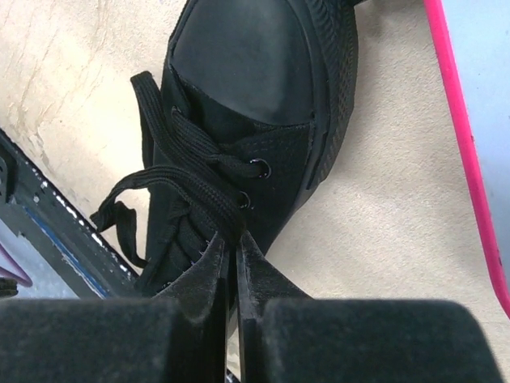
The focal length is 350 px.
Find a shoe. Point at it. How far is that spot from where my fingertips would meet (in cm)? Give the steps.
Where the fingertips would meet: pixel (232, 236), depth: about 15.0 cm
Shoe: pixel (245, 115), depth: about 13.1 cm
Ahead = object depth - fingertip depth = 13.1 - 15.0 = -1.9 cm
Right of the fingertips: about 0.5 cm
Down from the fingertips: about -4.7 cm
Straight-line distance = sqrt(ahead^2 + right^2 + down^2) = sqrt((-1.9)^2 + 0.5^2 + (-4.7)^2) = 5.1 cm
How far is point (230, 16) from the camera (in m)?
0.121
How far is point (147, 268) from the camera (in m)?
0.180
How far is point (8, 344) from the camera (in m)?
0.032
